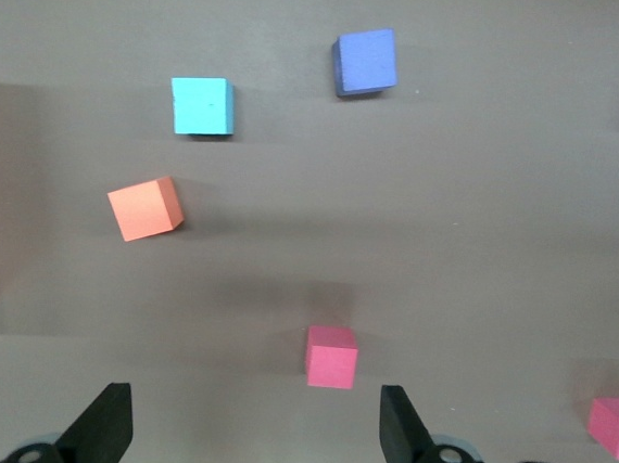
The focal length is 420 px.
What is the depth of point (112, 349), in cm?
59.6
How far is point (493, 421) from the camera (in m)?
0.638
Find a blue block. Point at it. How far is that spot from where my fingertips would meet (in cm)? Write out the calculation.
Where the fingertips would meet: at (258, 394), depth ≈ 16.4 cm
Blue block: at (364, 56), depth ≈ 44.8 cm
Forward = object depth - fingertip depth = 44.8 - 16.4 = 28.4 cm
Right of the fingertips ≈ 9.5 cm
Down from the fingertips ≈ -25.4 cm
Distance = √(forward² + right² + down²) = √(28.4² + 9.5² + (-25.4)²) = 39.3 cm
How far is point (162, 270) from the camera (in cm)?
56.8
